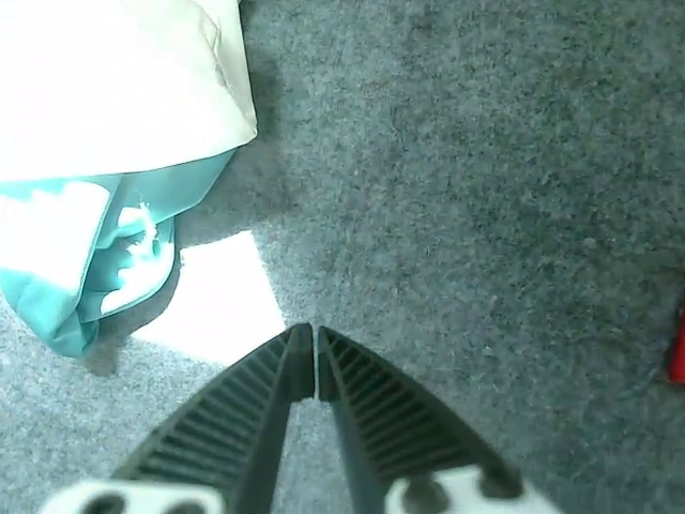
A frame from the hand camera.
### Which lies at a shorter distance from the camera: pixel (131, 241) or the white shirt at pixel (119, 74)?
The white shirt at pixel (119, 74).

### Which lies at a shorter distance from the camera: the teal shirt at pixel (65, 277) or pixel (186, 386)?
The teal shirt at pixel (65, 277).

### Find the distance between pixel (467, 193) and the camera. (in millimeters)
269 mm.

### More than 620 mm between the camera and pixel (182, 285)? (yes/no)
No.

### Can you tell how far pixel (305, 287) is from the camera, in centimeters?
27.5 cm.

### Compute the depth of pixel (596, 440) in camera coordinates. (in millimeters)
268 mm.

